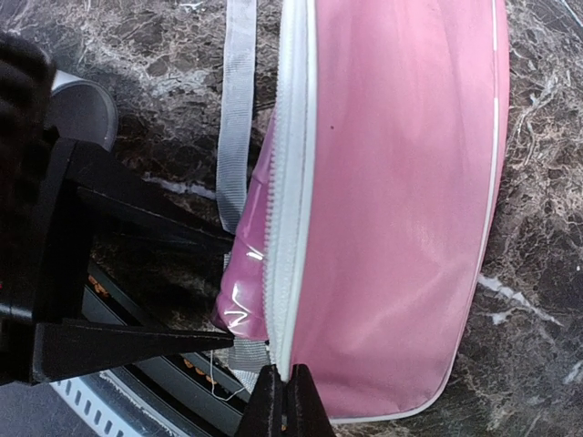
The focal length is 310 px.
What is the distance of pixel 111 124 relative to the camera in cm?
17.1

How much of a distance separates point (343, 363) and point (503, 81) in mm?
158

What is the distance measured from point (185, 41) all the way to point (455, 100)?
161 mm

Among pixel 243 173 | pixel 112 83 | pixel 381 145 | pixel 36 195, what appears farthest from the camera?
pixel 112 83

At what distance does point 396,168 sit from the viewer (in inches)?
4.79

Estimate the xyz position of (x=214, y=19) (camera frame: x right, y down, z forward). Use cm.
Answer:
(-4.4, -12.7, 16.8)

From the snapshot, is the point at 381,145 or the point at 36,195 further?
the point at 381,145

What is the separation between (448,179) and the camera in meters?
0.123

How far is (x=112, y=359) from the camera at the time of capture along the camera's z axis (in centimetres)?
8.8

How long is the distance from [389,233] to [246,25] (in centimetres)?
14.5

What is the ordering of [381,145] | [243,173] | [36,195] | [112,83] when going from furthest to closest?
[112,83] > [243,173] > [381,145] > [36,195]

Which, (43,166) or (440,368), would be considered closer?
(43,166)

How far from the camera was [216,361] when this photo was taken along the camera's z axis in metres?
0.157

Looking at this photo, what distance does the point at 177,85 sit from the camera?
0.169 m

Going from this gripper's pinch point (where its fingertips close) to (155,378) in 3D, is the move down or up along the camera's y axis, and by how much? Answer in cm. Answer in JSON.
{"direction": "down", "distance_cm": 4.6}

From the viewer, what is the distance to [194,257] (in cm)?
16.2

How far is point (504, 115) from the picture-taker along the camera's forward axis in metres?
0.123

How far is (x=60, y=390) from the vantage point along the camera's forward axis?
0.583 ft

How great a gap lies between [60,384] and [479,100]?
1.090 ft

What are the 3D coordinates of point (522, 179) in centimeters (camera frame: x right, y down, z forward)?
(12.5, -2.1, 13.0)

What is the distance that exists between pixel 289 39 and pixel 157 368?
18.2cm

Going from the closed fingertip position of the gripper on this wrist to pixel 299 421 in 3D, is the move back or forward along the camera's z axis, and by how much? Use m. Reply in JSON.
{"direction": "back", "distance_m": 0.032}

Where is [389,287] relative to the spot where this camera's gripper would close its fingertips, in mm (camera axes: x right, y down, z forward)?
(44, -24, 28)

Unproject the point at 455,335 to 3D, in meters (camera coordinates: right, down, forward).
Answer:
(0.081, 0.054, 0.124)

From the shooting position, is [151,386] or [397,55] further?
[151,386]

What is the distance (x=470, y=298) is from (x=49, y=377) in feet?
0.567

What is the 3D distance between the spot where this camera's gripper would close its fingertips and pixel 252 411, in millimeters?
29
